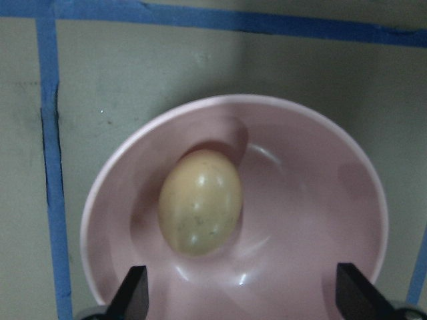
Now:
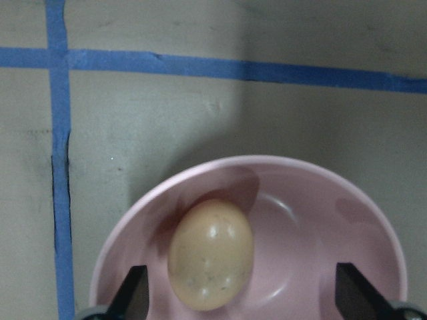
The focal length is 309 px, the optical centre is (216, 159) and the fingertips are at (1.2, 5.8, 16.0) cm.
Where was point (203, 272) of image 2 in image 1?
[192, 217]
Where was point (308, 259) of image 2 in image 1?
[296, 211]
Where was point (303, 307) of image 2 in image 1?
[291, 258]
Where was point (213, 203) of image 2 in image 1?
[203, 152]
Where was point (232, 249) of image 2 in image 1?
[220, 195]
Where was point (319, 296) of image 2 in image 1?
[306, 247]
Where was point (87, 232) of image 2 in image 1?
[78, 185]
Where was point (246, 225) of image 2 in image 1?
[235, 173]
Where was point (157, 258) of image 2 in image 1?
[148, 209]
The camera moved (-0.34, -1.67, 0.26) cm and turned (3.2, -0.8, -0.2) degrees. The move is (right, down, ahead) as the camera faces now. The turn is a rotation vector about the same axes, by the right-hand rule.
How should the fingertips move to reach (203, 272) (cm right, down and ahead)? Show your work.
In image 1: (192, 217)
Lens distortion: small
Without the rotation = (192, 217) rotated by (-3.2, 0.8, 0.2) degrees = (196, 235)
Disparity in y = 235 - 272 = -37 px
Pixels from centre = 235 - 159 = 76 px
Depth = (focal length * move down - pixels from centre * move ahead) / disparity = (309 * (-1.67) - 76 * 0.26) / (-37) = (-516.03 - 19.76) / (-37) = -535.79 / (-37) = 14.5 cm
Right of the camera = (x - centre x) * depth / focal length = (203 - 216) * 14.5 / 309 = -0.6 cm
Down from the camera = (y - centre y) * depth / focal length = (272 - 159) * 14.5 / 309 = 5.3 cm
From the fingertips = (right, down, depth) - fingertips = (-0.6, 5.3, 14.5) - (1.2, 5.8, 16.0) = (-1.8, -0.5, -1.5) cm
Between the fingers? yes
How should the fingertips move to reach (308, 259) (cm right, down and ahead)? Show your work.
In image 1: (296, 211)
Lens distortion: small
Without the rotation = (296, 211) rotated by (-3.2, 0.8, 0.2) degrees = (301, 229)
Disparity in y = 229 - 259 = -30 px
Pixels from centre = 229 - 159 = 70 px
Depth = (focal length * move down - pixels from centre * move ahead) / disparity = (309 * (-1.67) - 70 * 0.26) / (-30) = (-516.03 - 18.2) / (-30) = -534.23 / (-30) = 17.8 cm
Right of the camera = (x - centre x) * depth / focal length = (308 - 216) * 17.8 / 309 = 5.3 cm
Down from the camera = (y - centre y) * depth / focal length = (259 - 159) * 17.8 / 309 = 5.8 cm
From the fingertips = (right, down, depth) - fingertips = (5.3, 5.8, 17.8) - (1.2, 5.8, 16.0) = (4.1, 0.0, 1.8) cm
Between the fingers? no
